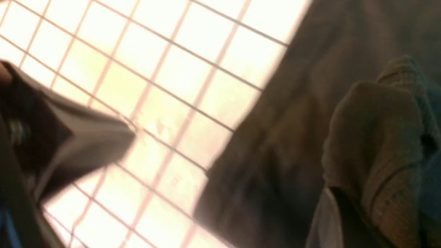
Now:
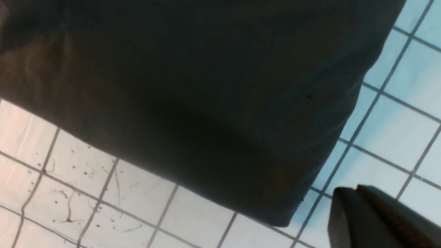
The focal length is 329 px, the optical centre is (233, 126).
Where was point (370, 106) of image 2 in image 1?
out of view
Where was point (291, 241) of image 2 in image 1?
out of view
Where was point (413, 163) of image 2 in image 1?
out of view
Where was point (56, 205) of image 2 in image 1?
out of view
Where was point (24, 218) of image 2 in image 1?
out of view
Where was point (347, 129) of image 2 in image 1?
out of view
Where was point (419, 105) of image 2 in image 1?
out of view
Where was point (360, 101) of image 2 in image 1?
out of view
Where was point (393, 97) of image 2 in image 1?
out of view
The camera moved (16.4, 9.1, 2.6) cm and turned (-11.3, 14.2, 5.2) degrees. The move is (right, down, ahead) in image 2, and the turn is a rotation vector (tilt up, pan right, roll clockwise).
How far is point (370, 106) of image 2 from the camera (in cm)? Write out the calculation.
Same point in image 1: out of view, so can't triangulate
Estimated depth ≈ 22.1 cm
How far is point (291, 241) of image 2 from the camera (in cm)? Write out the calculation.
Same point in image 1: out of view, so can't triangulate
Estimated depth ≈ 24.1 cm
